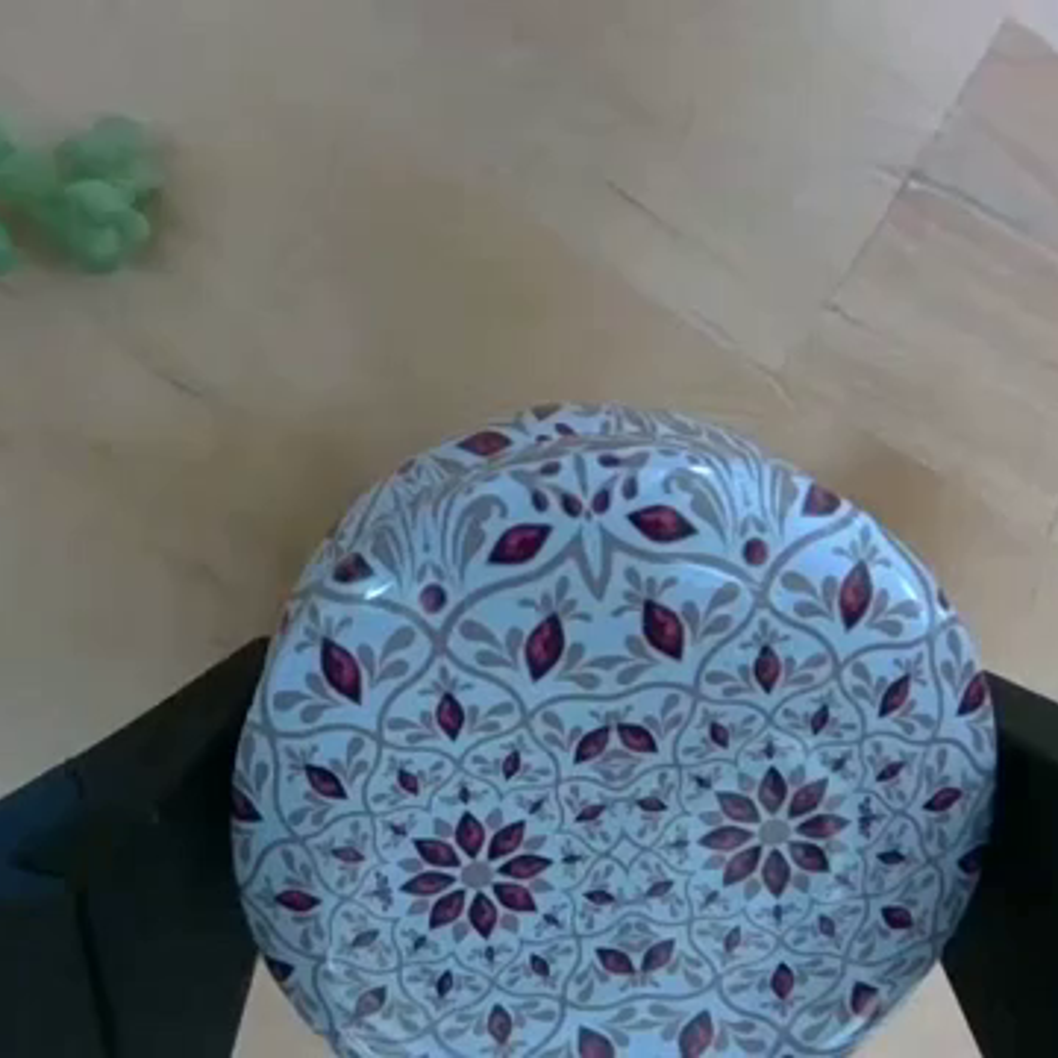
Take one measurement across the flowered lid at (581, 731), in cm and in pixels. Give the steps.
Actual size ≈ 5.6 cm
Endpoints: (245, 731), (991, 731)
Size in the image = 991 - 245 = 746 px
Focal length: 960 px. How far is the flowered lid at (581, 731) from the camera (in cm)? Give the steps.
Distance from the camera = focal length * actual size / size in the image = 960 * 5.6 / 746 = 7.2 cm
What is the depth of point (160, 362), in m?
0.102
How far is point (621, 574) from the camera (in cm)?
6.6
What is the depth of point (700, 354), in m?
0.105
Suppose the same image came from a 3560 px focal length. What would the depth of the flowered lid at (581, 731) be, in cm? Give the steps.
Distance from the camera = focal length * actual size / size in the image = 3560 * 5.6 / 746 = 26.7 cm
